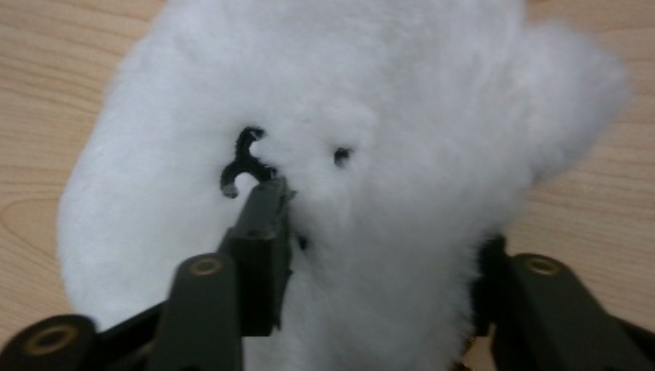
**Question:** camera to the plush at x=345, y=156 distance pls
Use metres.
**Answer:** 0.09

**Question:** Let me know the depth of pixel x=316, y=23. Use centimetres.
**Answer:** 9

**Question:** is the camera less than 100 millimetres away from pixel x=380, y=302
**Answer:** Yes.

